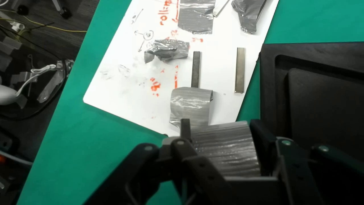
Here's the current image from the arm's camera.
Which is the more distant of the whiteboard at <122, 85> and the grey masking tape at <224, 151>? whiteboard
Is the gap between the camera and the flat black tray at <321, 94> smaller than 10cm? no
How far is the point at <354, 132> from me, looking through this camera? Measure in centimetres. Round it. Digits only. 20
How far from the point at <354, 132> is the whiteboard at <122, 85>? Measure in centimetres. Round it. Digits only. 27
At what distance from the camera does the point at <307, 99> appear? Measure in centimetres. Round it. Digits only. 22
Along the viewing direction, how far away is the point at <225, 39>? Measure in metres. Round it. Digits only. 0.27
